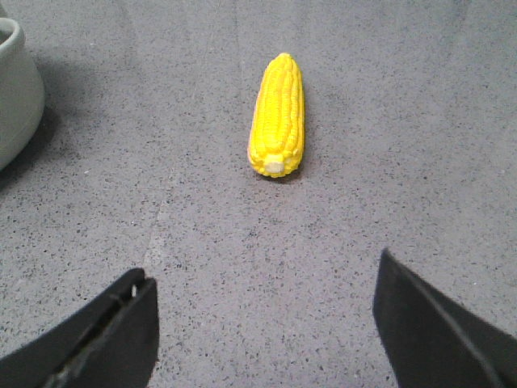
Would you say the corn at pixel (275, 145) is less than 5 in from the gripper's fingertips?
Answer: no
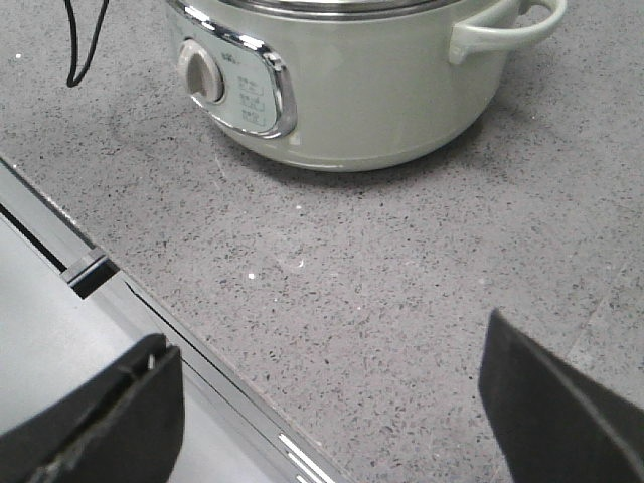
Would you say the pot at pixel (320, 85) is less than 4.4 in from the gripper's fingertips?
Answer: no
